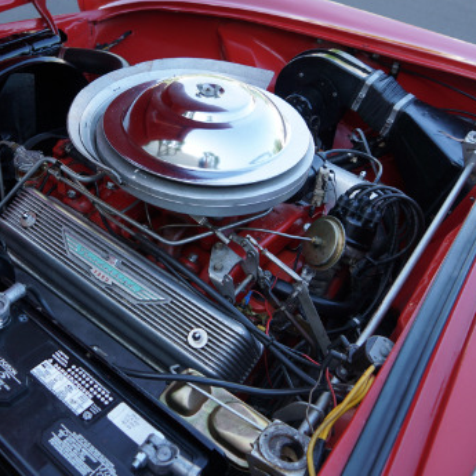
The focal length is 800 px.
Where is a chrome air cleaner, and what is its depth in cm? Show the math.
Location: (193, 135)
Endpoints: (69, 113), (312, 160)
Apparent size = √((312 − 69)² + (160 − 113)²) = 248 px
Real size ≈ 37.4 cm
Depth = focal length × real size / apparent size = 800 × 37.4 / 248 = 120.6 cm
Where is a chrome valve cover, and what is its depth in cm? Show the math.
Location: (124, 291)
Endpoints: (6, 211), (249, 371)
Apparent size = √((249 − 6)² + (371 − 211)²) = 291 px
Real size ≈ 44.0 cm
Depth = focal length × real size / apparent size = 800 × 44.0 / 291 = 121.0 cm
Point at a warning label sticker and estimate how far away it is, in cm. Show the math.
Location: (72, 385)
Endpoints: (40, 363), (102, 409)
Apparent size = √((102 − 40)² + (409 − 363)²) = 77 px
Real size ≈ 9.5 cm
Depth = focal length × real size / apparent size = 800 × 9.5 / 77 = 98.7 cm
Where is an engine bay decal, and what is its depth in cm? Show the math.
Location: (111, 272)
Endpoints: (64, 238), (162, 302)
Apparent size = √((162 − 64)² + (302 − 238)²) = 117 px
Real size ≈ 17.9 cm
Depth = focal length × real size / apparent size = 800 × 17.9 / 117 = 122.4 cm
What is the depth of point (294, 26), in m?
1.682
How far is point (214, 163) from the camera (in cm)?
117.8
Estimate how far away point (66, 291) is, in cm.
129.2
